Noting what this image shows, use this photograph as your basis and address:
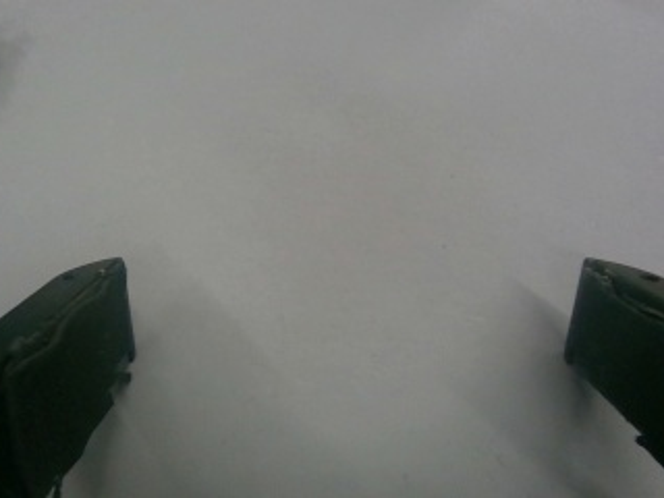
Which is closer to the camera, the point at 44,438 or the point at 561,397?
the point at 44,438

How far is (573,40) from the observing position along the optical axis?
0.15 metres

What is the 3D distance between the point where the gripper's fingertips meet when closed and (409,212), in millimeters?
23

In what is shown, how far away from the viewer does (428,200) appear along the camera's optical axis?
0.385ft

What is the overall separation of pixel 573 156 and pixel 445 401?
0.08m

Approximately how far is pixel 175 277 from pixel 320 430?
1.87 inches

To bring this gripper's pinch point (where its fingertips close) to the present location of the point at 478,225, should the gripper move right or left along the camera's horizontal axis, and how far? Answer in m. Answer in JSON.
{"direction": "right", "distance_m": 0.034}

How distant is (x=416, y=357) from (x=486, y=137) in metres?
0.07

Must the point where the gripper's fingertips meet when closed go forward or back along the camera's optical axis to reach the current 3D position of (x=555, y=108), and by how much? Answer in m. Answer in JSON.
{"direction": "forward", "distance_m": 0.021}

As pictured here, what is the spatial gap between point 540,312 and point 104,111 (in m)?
0.13

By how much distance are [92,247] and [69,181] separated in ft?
0.07

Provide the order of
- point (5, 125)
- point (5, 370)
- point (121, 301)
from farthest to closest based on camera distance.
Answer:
1. point (5, 125)
2. point (121, 301)
3. point (5, 370)

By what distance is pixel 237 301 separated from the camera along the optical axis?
0.336 ft

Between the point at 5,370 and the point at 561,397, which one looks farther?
the point at 561,397

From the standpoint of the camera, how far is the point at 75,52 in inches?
5.32

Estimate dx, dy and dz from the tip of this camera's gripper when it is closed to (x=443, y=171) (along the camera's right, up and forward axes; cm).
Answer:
(2.7, 2.7, 0.9)

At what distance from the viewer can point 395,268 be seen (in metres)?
0.11

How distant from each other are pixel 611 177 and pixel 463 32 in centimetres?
6.4

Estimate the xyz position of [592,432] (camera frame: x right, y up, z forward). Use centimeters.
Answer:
(5.3, -3.8, 9.5)

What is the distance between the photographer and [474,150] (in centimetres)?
12.6

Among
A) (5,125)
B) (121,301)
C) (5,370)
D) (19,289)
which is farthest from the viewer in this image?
(5,125)

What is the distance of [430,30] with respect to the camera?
0.15 meters

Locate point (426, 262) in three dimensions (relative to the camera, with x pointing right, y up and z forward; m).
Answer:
(0.022, -0.003, 0.110)

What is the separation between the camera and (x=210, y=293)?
0.10 metres

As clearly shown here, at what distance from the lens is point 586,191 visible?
121 mm

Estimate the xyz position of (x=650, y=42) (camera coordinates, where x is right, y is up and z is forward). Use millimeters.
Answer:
(102, 66, 149)

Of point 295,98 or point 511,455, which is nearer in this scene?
point 511,455
